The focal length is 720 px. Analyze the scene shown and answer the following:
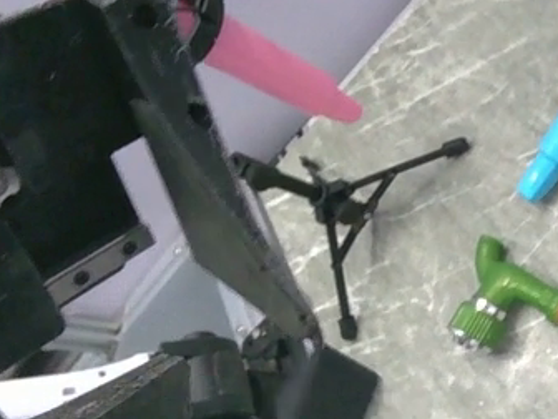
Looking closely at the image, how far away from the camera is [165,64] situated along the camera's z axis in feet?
0.764

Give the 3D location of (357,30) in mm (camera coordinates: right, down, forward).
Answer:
(83, -181, 753)

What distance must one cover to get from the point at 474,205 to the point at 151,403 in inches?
18.88

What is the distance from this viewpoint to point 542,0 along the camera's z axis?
57.6 centimetres

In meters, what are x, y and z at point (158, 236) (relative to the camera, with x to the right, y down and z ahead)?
(-0.137, 0.034, 0.889)

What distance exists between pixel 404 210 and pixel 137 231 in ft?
1.285

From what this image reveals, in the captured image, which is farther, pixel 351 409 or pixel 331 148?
pixel 331 148

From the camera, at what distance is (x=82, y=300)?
915 millimetres

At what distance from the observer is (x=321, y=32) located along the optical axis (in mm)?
745

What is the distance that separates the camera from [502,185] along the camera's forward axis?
1.829ft

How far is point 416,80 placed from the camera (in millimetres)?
664

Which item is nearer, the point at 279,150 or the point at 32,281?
the point at 32,281

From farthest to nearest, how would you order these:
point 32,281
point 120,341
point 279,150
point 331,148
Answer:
point 120,341
point 279,150
point 331,148
point 32,281

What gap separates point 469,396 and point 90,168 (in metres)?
0.374

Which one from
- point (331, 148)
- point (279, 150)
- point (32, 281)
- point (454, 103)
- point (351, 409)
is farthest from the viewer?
point (279, 150)

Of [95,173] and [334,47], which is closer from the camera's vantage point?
[95,173]

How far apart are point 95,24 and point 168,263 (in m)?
0.682

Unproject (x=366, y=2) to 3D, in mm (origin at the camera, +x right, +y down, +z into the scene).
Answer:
(89, -204, 731)

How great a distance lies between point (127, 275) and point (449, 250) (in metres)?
0.468

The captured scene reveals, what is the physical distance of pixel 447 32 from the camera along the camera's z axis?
25.50 inches

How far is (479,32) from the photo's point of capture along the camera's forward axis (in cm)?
61.9

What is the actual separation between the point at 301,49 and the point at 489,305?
0.359 m

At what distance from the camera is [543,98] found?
0.549 meters
